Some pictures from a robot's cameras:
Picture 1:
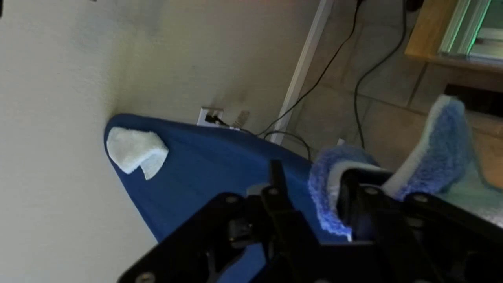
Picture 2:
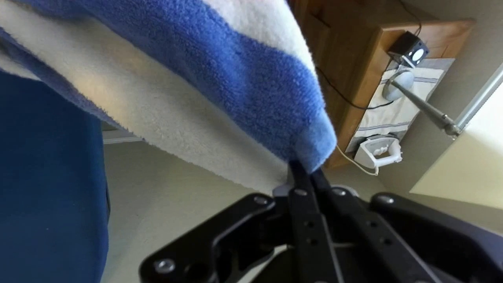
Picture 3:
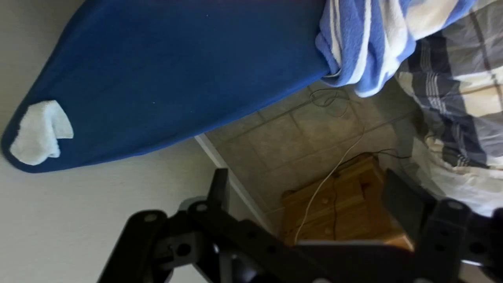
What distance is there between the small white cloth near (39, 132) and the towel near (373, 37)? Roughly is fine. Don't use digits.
seventy-seven centimetres

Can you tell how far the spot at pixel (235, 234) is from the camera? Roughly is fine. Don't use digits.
nine centimetres

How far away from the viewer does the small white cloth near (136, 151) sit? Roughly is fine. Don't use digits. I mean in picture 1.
sixty-six centimetres

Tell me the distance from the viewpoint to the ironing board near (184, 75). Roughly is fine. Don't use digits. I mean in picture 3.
sixty-two centimetres

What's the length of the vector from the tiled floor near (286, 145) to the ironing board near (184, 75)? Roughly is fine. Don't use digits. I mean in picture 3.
one hundred twenty-four centimetres

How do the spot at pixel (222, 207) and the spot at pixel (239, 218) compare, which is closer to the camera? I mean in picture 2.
the spot at pixel (239, 218)

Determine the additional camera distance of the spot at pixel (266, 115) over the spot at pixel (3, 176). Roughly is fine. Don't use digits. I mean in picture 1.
sixty-three centimetres

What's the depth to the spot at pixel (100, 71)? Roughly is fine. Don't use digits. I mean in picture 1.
seventy-five centimetres

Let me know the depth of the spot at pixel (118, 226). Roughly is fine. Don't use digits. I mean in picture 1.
ninety-seven centimetres

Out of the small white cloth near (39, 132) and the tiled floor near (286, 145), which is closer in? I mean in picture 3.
the small white cloth

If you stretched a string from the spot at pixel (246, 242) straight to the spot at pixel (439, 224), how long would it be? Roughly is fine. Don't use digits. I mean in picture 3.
six centimetres

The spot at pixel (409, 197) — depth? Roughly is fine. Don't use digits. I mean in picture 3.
thirteen centimetres

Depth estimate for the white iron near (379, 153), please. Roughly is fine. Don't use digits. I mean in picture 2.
one hundred twenty-one centimetres

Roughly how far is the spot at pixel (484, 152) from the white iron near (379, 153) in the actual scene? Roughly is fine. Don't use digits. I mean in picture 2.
thirty-five centimetres

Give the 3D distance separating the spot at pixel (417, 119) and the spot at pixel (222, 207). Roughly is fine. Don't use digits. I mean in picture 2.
ninety-two centimetres

